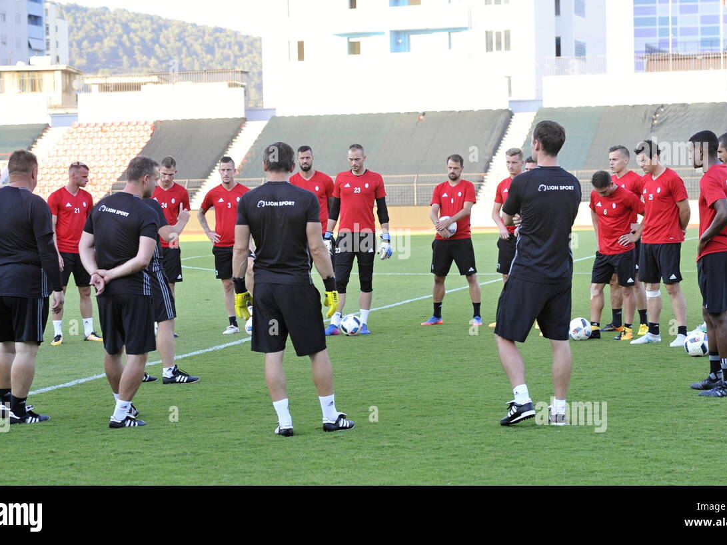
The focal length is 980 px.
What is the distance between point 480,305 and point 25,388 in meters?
7.61

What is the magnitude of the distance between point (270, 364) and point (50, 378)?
12.8ft

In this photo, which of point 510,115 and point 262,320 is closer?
point 262,320

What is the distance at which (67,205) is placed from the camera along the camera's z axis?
12.4 metres

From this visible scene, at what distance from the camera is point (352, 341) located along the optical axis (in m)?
12.5

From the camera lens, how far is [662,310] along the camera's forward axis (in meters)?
15.0

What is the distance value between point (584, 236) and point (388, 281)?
49.0ft

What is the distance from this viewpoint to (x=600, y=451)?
22.0 feet

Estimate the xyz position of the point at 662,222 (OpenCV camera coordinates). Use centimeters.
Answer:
(341, -57, 1112)

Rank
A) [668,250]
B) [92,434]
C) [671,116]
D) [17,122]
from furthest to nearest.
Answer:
[17,122] → [671,116] → [668,250] → [92,434]

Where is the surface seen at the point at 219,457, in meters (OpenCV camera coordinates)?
(-0.99, 1.27, 6.74)

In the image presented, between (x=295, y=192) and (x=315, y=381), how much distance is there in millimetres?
1443

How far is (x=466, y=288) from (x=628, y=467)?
1269 centimetres

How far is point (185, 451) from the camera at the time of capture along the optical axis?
22.8ft

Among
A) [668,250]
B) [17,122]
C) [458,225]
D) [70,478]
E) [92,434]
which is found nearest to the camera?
[70,478]

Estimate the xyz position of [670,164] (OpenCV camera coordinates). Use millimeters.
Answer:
(13080, -4621, 41574)

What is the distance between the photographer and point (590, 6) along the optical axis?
70.6 metres

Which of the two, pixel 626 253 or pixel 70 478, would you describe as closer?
pixel 70 478

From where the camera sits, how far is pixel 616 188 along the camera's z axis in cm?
1189

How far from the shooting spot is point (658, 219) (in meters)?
11.1

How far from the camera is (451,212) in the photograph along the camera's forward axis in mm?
13807

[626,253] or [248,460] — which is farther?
[626,253]

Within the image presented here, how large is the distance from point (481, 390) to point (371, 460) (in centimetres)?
273
